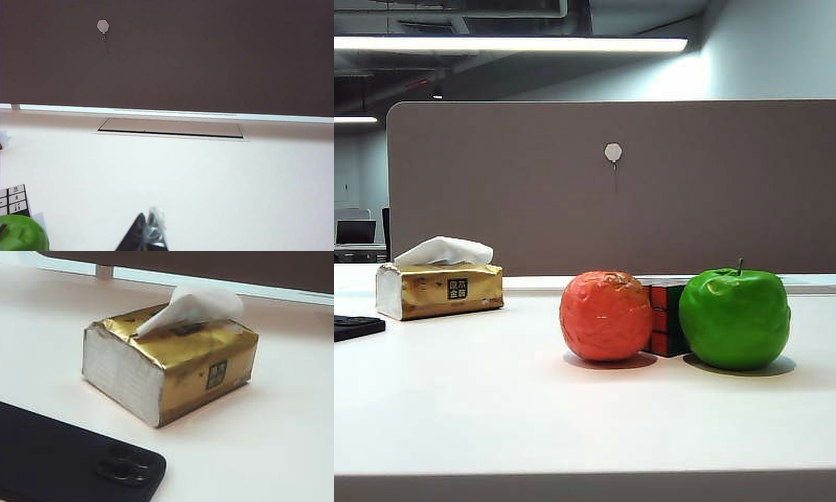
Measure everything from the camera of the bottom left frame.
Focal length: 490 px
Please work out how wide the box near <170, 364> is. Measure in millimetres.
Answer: roughly 94 millimetres
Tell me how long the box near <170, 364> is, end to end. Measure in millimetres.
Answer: roughly 159 millimetres
